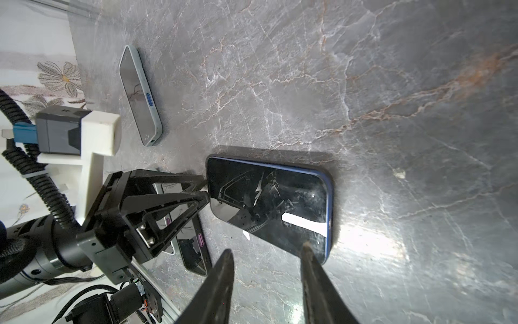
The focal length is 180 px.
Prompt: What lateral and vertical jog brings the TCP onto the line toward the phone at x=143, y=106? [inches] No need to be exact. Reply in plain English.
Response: The in-plane displacement between the gripper axis and the phone at x=143, y=106 amounts to 8 inches left and 1 inch up.

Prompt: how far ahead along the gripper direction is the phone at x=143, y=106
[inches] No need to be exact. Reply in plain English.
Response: Ignoring sideways offset, the phone at x=143, y=106 is ahead of the fingertips along the approach axis by 10 inches.

